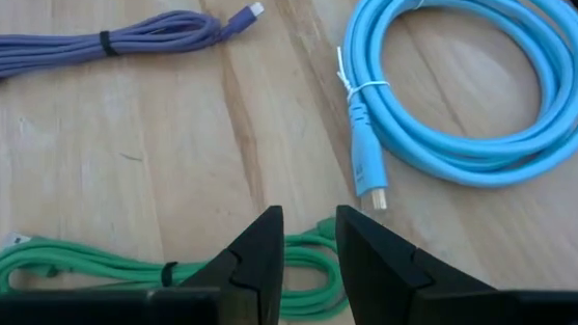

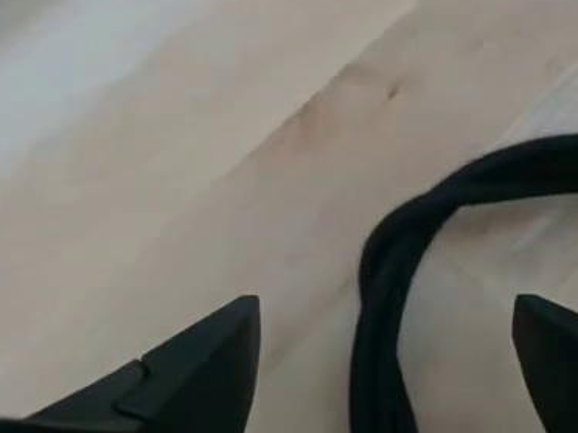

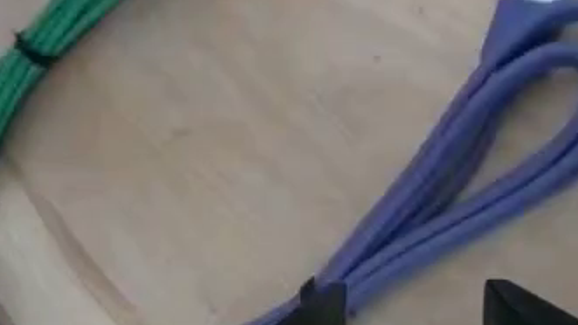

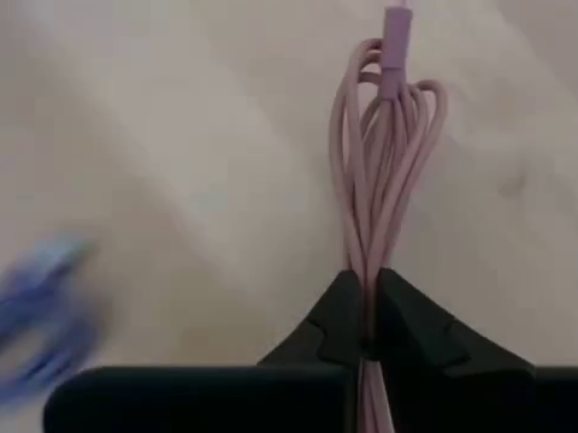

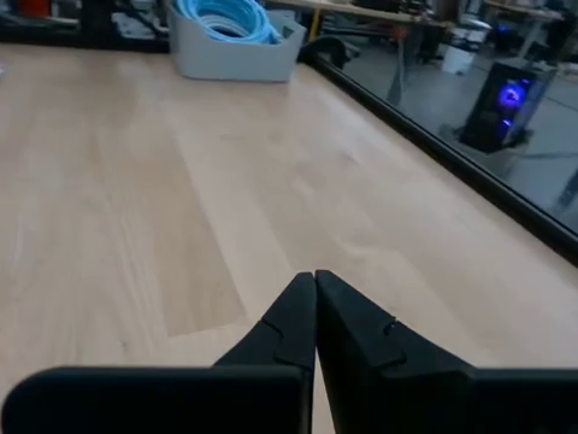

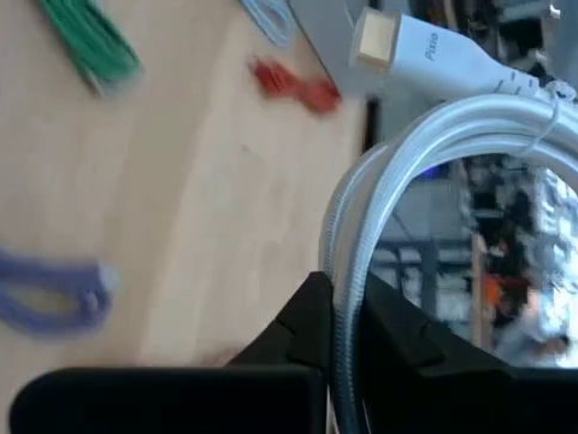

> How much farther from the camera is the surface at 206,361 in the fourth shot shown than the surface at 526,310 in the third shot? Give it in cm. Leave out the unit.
5.9
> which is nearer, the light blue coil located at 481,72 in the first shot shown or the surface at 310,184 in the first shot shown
surface at 310,184 in the first shot shown
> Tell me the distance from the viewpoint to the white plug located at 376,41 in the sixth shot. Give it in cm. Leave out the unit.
10.7
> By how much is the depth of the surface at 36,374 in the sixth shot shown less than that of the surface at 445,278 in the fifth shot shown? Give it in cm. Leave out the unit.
12.6
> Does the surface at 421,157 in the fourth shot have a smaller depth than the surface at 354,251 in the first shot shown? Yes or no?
no
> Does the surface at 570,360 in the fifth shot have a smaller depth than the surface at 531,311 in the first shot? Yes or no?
no
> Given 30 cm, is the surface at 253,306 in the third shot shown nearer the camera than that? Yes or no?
yes
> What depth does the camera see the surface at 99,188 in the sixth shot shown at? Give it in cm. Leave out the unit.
21.2
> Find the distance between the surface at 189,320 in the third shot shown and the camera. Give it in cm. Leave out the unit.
17.6
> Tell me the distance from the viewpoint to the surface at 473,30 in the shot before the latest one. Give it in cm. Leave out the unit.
296.5
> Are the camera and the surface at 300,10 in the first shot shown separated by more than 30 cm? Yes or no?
no
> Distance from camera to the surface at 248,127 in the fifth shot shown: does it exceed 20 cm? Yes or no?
yes
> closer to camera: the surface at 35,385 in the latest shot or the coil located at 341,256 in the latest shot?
surface at 35,385 in the latest shot
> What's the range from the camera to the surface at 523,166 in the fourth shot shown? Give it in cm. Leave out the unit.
14.1
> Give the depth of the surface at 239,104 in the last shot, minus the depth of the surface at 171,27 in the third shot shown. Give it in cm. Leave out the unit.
13.5
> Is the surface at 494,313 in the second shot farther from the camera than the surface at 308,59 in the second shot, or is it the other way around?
surface at 308,59 in the second shot
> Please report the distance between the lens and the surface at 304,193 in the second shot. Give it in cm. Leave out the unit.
13.5
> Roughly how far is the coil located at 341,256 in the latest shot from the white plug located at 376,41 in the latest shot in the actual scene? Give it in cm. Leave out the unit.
6.1
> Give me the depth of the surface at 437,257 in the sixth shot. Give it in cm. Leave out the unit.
295.1
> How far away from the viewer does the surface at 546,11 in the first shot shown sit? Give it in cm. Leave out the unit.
19.3
